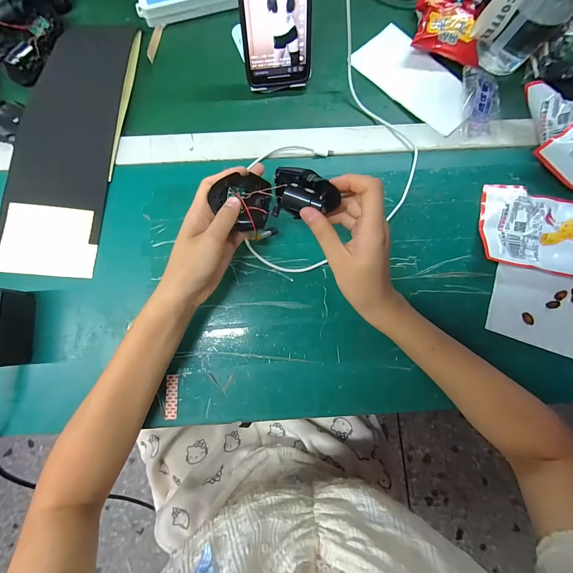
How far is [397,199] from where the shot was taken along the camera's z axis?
35.5cm

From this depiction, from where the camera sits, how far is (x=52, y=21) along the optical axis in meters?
0.366

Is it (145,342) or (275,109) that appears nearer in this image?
(145,342)

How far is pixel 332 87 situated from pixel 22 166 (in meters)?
0.400

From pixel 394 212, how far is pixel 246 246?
17.9 centimetres

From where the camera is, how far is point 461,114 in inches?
14.75

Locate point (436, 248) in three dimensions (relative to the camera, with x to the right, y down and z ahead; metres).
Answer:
(0.174, -0.046, 0.348)

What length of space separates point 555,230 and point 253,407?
0.395 m

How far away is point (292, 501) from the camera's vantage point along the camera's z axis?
0.253 meters

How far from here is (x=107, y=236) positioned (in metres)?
0.330

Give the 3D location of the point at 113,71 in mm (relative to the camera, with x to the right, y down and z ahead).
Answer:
(-231, -288, 367)

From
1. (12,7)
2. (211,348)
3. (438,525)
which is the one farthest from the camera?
(438,525)

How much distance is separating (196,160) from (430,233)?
0.296 meters

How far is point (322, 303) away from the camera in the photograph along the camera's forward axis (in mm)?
336

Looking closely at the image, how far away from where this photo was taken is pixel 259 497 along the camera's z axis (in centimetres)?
26.1

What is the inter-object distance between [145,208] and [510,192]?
1.409 ft

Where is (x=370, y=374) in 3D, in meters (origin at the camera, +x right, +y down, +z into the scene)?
(0.091, 0.095, 0.329)

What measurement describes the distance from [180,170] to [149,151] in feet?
0.151

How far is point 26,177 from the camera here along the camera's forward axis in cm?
32.9

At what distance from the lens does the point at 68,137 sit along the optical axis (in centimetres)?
35.5

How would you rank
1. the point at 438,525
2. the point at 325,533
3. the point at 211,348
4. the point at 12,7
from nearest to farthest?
the point at 325,533
the point at 211,348
the point at 12,7
the point at 438,525

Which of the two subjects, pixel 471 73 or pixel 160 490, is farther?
pixel 160 490

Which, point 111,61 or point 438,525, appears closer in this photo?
point 111,61
